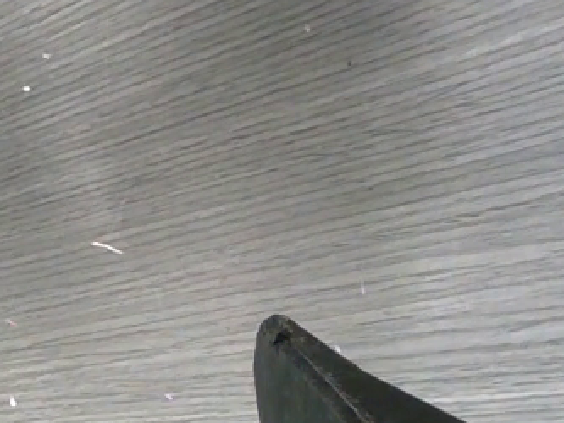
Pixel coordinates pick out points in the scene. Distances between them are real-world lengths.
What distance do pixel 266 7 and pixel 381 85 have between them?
32mm

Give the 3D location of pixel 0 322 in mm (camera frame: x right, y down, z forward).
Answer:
(-92, 36, 228)

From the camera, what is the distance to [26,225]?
21.2cm

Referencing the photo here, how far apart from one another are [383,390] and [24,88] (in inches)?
5.41

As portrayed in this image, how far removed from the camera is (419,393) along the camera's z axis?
0.203 m

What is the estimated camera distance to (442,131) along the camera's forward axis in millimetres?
177

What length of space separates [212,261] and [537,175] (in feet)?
0.266

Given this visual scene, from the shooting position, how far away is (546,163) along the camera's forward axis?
6.91 inches

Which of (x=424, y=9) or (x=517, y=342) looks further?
(x=517, y=342)

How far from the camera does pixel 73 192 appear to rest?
20.4 cm

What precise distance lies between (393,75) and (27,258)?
0.390 feet

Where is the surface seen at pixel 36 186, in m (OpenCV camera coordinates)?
(-0.072, -0.007, 0.207)

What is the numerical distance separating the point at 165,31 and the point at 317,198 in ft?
0.185

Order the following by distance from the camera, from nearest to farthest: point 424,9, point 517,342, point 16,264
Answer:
point 424,9
point 517,342
point 16,264

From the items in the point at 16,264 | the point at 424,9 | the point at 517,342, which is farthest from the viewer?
the point at 16,264

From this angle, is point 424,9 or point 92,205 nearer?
point 424,9

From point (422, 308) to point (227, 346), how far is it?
0.055 metres

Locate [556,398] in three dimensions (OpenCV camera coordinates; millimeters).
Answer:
(65, 46, 195)

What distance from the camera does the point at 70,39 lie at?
18.8 centimetres

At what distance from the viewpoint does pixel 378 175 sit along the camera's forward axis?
0.604 feet

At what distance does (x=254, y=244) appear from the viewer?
0.648ft

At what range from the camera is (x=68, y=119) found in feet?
0.644

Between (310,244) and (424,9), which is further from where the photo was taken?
(310,244)
